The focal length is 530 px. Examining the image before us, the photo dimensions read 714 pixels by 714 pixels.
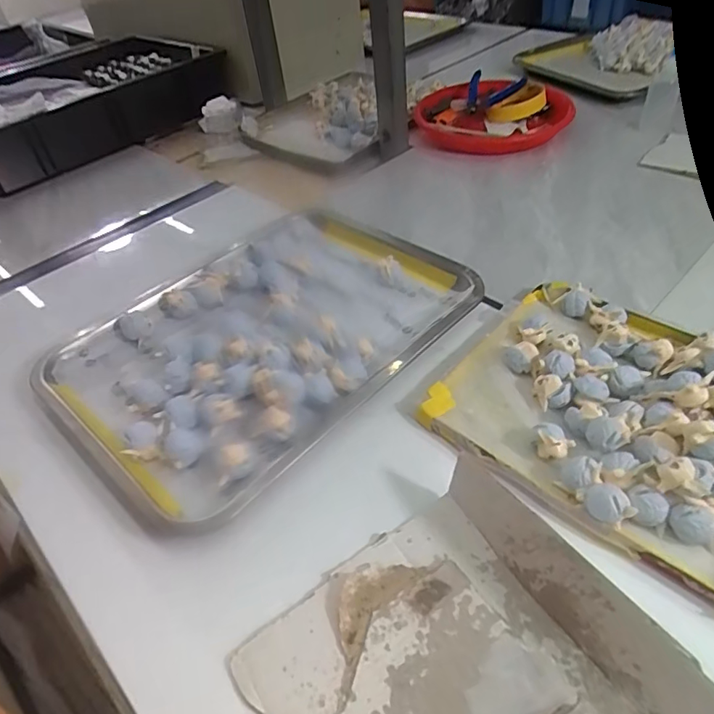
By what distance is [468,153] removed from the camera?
2.453 feet

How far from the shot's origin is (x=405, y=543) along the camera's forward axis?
336mm

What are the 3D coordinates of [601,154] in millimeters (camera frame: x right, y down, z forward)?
(331, -274, 717)

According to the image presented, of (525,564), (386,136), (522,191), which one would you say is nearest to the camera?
(525,564)

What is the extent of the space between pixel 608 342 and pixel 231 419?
310 millimetres

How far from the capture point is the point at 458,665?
11.19 inches

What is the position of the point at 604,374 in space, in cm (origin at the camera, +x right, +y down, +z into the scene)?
(18.9, 1.3, 40.3)

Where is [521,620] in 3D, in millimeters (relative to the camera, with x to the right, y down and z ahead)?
(92, 148, 297)

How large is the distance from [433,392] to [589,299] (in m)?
0.176

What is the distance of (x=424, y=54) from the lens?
3.649 feet

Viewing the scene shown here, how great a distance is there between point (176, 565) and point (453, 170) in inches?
23.31

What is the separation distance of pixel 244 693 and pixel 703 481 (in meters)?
0.286

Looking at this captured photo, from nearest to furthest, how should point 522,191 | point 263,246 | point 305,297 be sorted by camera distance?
point 305,297, point 263,246, point 522,191

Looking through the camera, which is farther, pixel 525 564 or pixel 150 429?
pixel 150 429

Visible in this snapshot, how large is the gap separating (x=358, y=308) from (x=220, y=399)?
161mm

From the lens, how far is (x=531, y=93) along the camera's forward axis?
0.799m

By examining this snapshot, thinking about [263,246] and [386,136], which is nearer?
[263,246]

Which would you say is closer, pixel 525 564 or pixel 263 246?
pixel 525 564

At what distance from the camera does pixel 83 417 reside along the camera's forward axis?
1.379 feet

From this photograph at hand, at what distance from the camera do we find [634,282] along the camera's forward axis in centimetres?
51.2

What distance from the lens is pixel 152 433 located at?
1.312ft

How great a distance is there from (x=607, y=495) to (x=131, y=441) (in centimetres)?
32.6

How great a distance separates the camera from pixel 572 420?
1.253 ft
